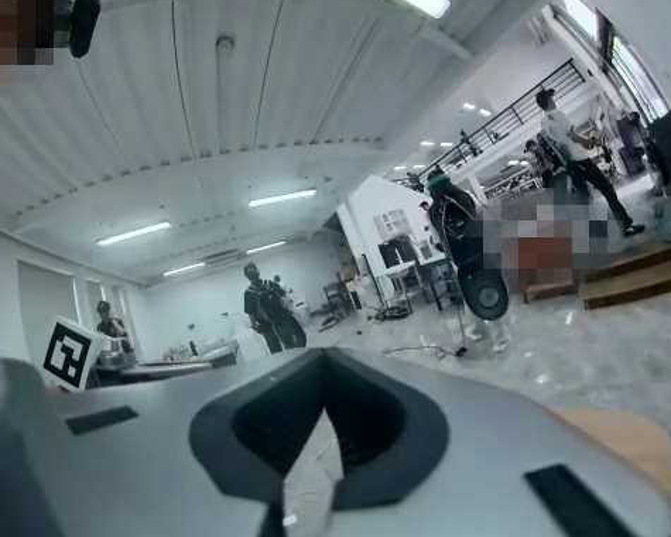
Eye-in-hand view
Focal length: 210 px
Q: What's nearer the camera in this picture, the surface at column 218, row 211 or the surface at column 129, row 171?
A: The surface at column 129, row 171
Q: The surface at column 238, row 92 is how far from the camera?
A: 4.7 ft
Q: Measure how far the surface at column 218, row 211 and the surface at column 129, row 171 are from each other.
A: 6.1 ft
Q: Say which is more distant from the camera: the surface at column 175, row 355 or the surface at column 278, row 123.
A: The surface at column 175, row 355
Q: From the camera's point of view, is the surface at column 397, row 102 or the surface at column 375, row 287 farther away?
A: The surface at column 375, row 287
